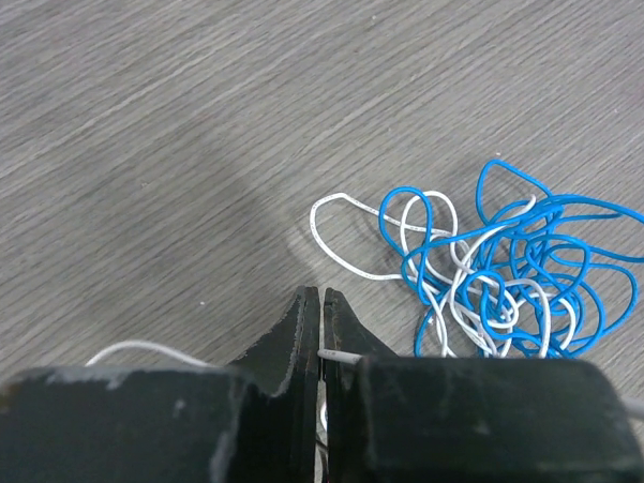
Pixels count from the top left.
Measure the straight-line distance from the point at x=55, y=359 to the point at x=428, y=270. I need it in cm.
Roughly 14.9 centimeters.
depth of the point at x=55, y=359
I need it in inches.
Its depth is about 6.1 inches.
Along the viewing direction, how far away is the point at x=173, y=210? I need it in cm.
Approximately 16.4 centimeters.
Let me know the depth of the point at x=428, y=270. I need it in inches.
Close to 7.1 inches.
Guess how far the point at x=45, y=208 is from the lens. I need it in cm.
Roughly 15.6 centimeters.
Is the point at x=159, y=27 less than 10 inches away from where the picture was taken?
Yes
